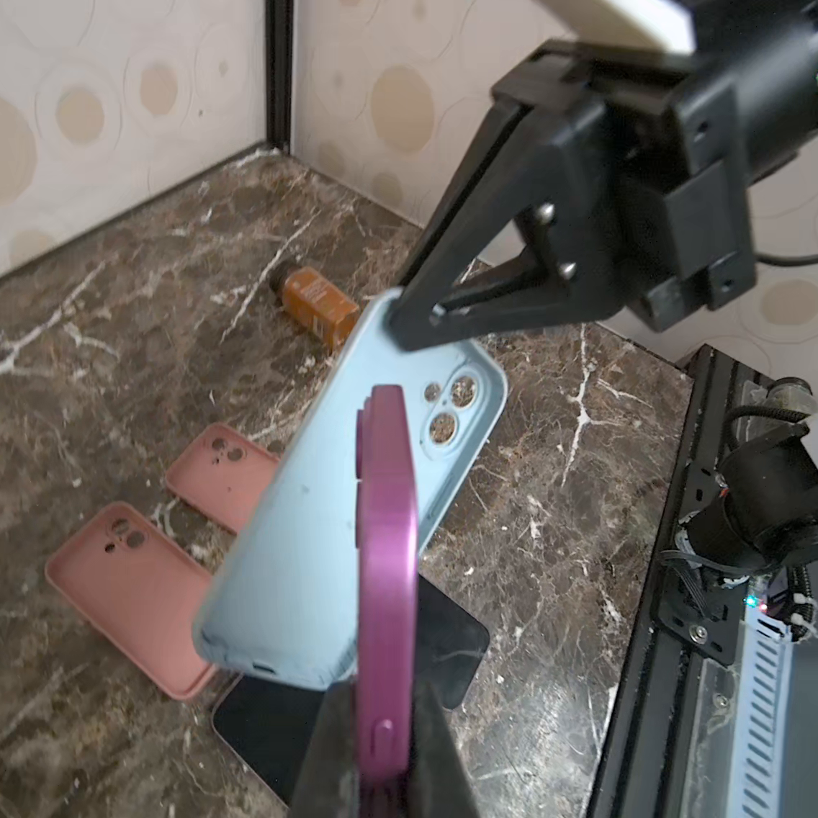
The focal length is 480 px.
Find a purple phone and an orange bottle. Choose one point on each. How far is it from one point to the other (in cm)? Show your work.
Purple phone: at (387, 560), depth ≈ 6.2 cm
Orange bottle: at (318, 303), depth ≈ 52.1 cm
Offset across the image ≈ 15.9 cm
Depth offset = 52.1 - 6.2 = 45.9 cm
Total distance = √(offset across the image² + depth offset²) = √(15.9² + 45.9²) = 48.6 cm
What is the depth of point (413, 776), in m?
0.071
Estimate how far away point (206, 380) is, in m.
0.494
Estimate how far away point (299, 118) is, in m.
0.792
